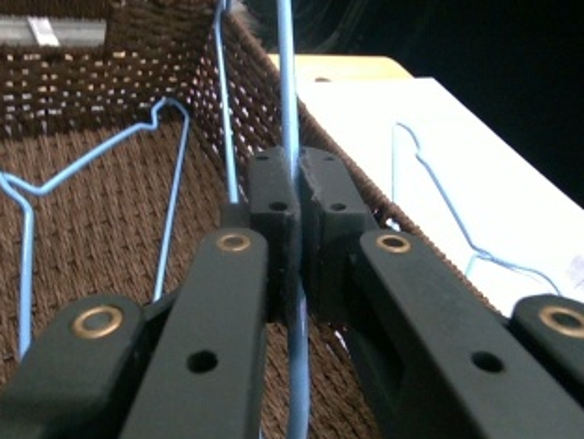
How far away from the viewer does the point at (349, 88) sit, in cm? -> 60.1
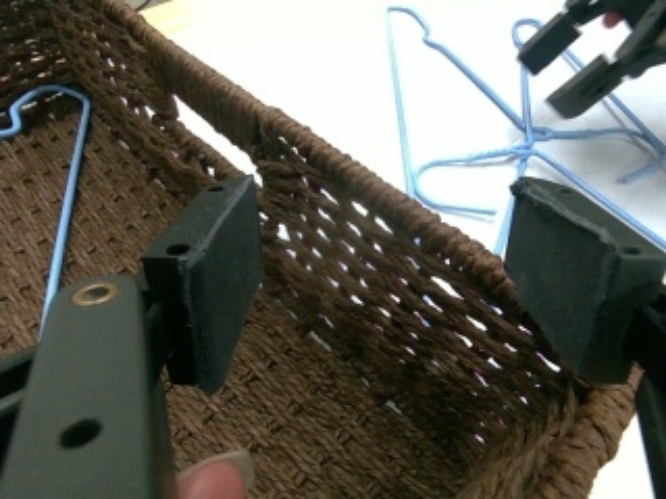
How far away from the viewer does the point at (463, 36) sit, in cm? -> 43.9
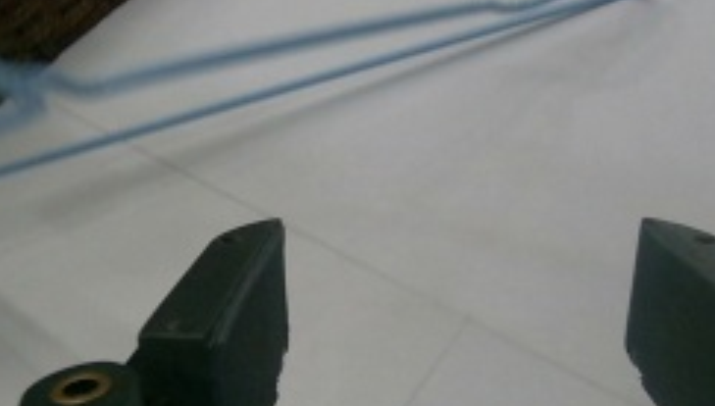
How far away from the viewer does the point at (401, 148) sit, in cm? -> 24.3
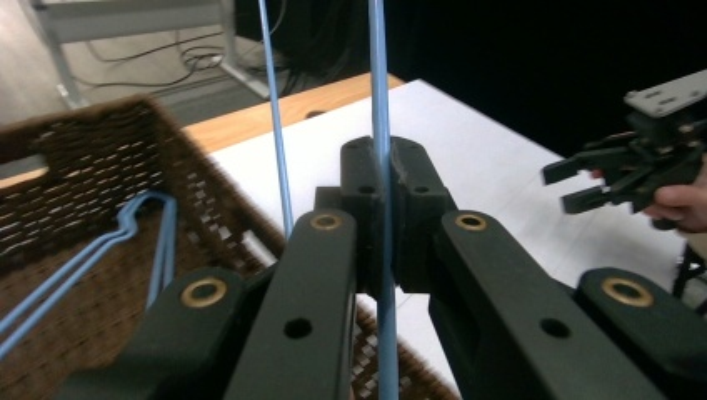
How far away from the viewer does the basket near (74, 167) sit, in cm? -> 30.6
